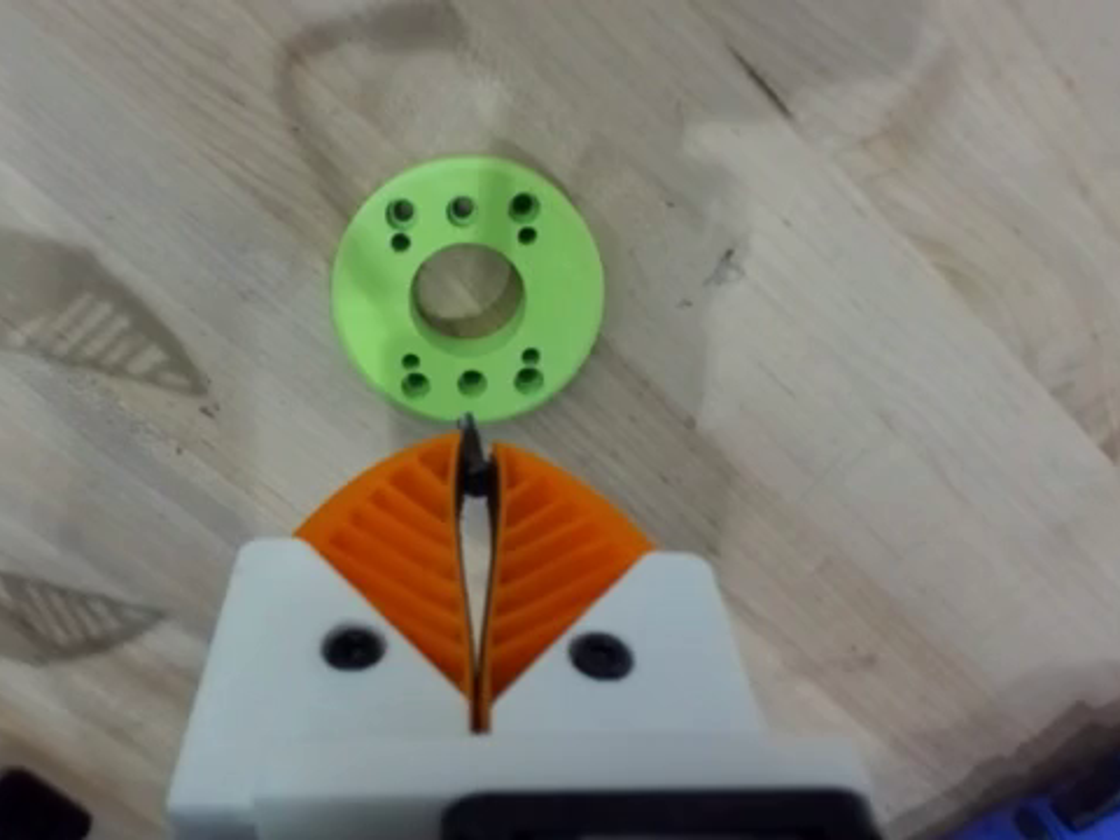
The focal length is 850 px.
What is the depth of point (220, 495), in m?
0.330
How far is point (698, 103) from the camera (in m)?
0.271
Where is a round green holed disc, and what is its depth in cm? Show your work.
Position in the image: (474, 199)
Edge pixels: (332, 289), (603, 289)
Size in pixels = 603 - 332 = 271 px
True size: about 8.8 cm
Depth = focal length * true size / size in pixels = 850 * 8.8 / 271 = 27.6 cm
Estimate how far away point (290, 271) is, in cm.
29.5
